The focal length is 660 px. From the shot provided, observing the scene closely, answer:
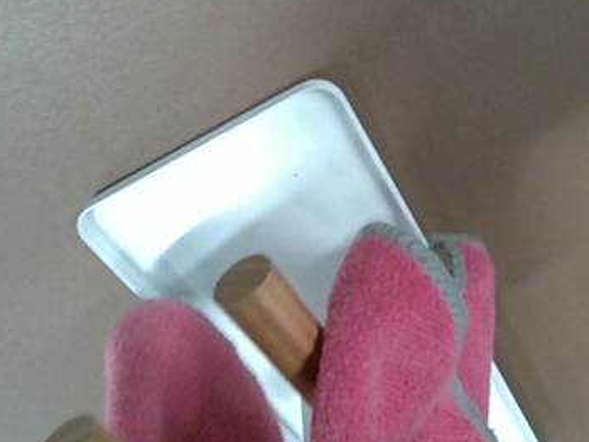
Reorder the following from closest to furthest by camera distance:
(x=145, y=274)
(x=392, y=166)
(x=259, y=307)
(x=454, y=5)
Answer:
(x=259, y=307) < (x=454, y=5) < (x=392, y=166) < (x=145, y=274)

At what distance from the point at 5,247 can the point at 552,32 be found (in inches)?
8.30

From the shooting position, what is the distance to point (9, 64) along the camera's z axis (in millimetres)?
224

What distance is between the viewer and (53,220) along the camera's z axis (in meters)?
0.253

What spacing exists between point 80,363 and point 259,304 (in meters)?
0.175

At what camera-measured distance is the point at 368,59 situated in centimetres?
22.2

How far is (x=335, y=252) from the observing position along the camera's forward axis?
257mm

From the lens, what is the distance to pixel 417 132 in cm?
23.5

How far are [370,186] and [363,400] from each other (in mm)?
105

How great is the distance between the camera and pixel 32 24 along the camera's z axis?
21.8cm

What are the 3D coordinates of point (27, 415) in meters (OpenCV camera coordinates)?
(-0.118, 0.088, 0.305)

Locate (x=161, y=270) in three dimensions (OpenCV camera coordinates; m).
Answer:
(-0.050, 0.020, 0.261)

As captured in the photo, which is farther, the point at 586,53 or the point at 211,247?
the point at 211,247

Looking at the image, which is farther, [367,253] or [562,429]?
[562,429]

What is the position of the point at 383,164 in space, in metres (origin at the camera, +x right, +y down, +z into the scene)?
(0.032, -0.020, 0.234)

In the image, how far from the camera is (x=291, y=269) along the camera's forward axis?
0.261 metres

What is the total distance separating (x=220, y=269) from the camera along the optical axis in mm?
261

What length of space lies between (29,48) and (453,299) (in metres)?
0.152

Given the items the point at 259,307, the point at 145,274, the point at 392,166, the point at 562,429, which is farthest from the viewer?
the point at 562,429

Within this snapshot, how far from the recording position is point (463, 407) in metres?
0.178

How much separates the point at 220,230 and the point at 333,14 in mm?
88
